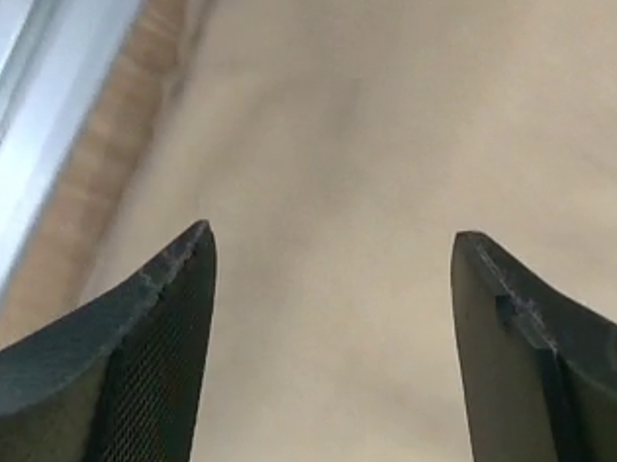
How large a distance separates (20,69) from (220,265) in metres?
0.081

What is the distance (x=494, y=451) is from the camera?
0.110 m

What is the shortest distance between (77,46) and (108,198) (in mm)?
45

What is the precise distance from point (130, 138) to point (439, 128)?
0.298 ft

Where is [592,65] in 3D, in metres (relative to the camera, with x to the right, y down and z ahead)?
(0.085, -0.050, 0.222)

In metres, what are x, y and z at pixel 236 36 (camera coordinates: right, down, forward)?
(-0.021, -0.056, 0.216)

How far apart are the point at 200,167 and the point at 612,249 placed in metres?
0.132

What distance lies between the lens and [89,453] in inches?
3.06

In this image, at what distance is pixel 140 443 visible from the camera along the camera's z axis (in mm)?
96

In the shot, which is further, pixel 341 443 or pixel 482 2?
pixel 341 443

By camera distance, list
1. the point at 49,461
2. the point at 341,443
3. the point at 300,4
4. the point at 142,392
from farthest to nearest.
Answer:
the point at 341,443 > the point at 300,4 > the point at 142,392 > the point at 49,461

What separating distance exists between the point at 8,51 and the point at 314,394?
140 mm

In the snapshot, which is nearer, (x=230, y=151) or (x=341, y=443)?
(x=230, y=151)

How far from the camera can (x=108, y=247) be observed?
0.774ft

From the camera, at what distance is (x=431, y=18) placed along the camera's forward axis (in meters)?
0.216

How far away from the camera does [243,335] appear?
0.811 feet

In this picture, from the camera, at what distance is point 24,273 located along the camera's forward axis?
0.781 feet

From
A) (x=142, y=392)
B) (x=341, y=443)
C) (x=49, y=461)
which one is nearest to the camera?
(x=49, y=461)

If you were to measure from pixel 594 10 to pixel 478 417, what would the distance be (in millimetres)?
146

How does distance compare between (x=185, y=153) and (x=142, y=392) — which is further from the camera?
(x=185, y=153)

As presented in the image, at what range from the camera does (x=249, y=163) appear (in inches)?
9.01

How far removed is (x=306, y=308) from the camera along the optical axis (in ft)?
0.803

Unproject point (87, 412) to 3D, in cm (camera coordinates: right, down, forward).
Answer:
(-2.1, 1.7, 7.7)
